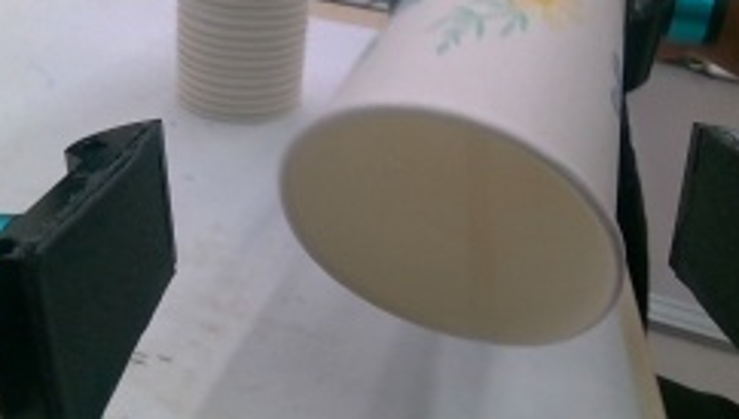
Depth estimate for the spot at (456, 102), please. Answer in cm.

That's 10.5 centimetres.

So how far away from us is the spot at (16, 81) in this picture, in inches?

I'd say 14.5 inches.

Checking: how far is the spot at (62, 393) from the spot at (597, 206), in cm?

They're about 8.0 centimetres apart.

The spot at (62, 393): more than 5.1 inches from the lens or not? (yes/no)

no

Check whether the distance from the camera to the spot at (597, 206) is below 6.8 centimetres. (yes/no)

no

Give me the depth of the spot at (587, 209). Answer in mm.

Estimated at 107 millimetres.

